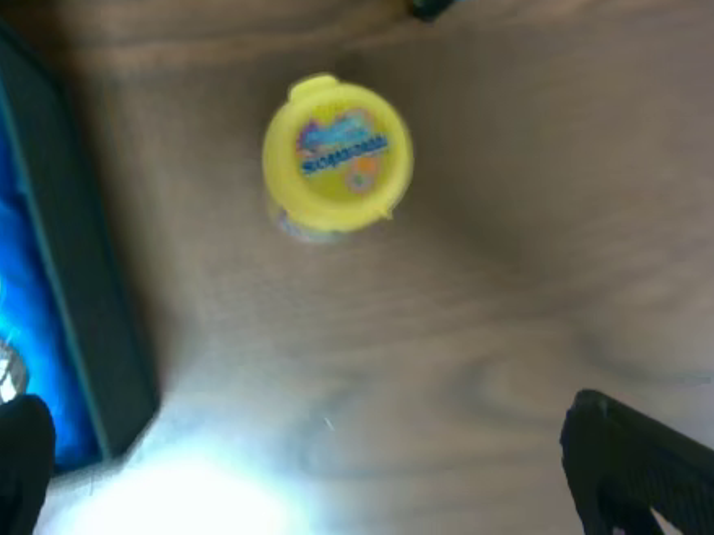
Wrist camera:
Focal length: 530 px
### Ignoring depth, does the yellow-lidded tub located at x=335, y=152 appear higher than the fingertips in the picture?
Yes

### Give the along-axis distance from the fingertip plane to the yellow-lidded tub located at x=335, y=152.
About 4.6 in

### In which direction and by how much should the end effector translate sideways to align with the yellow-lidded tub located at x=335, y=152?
Right 0.4 in

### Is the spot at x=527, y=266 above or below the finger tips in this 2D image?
Above

